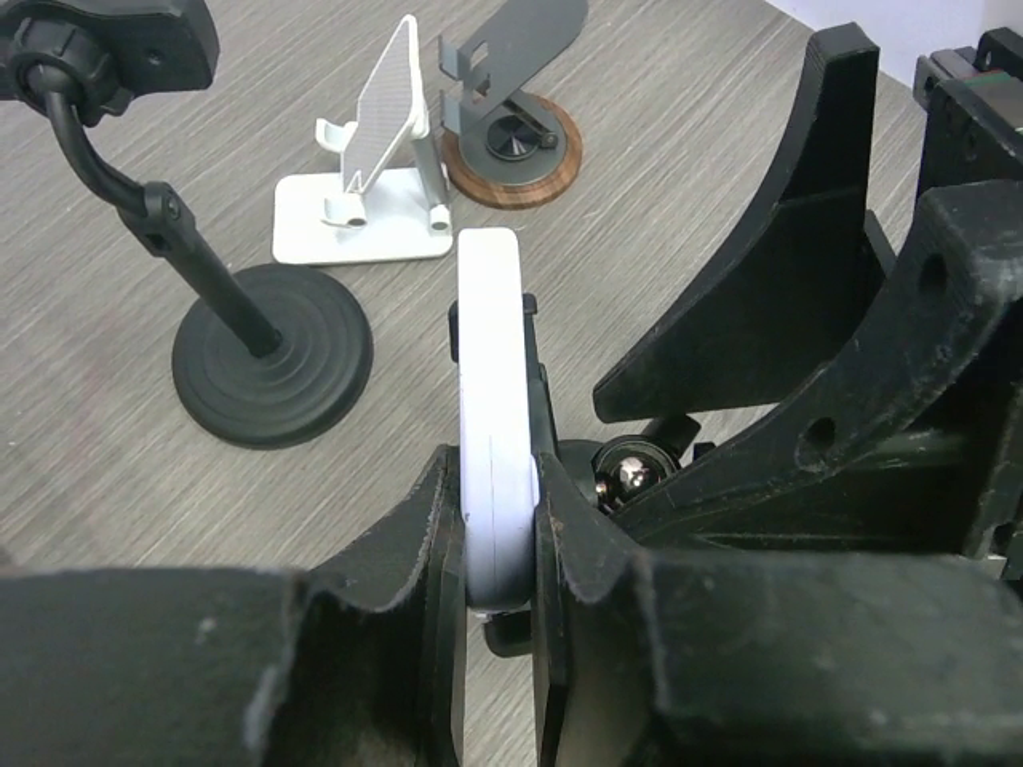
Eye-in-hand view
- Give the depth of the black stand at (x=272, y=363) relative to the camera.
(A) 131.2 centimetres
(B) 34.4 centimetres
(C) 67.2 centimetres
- (B)
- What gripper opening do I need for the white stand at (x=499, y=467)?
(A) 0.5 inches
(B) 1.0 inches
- (A)
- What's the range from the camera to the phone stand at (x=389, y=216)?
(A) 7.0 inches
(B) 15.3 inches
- (B)
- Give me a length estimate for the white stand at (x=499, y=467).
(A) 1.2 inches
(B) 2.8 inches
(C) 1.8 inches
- (B)
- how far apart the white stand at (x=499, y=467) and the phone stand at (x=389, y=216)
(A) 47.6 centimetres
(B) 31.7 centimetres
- (B)
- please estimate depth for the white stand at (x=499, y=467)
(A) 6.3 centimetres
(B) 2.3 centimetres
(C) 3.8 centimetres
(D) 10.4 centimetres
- (D)
